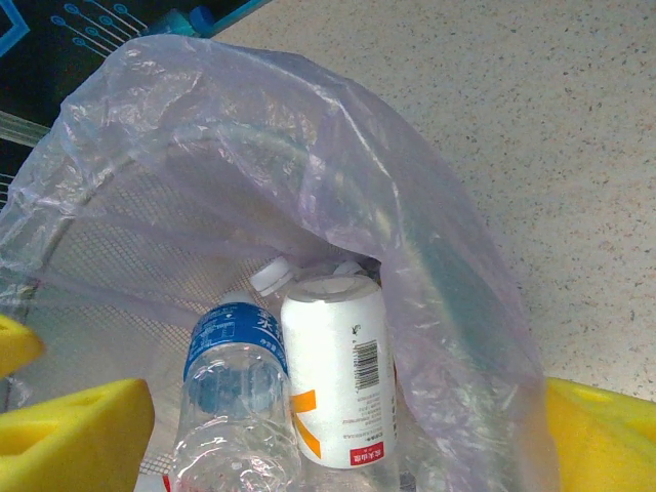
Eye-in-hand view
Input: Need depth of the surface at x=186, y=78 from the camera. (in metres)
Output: about 0.136 metres
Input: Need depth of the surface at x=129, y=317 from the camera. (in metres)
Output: about 0.258 metres
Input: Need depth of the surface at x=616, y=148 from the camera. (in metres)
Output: about 0.317 metres
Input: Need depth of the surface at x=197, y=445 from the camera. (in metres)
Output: about 0.200 metres
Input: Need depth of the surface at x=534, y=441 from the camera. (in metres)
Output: about 0.087 metres
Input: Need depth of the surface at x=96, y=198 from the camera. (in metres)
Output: about 0.191 metres
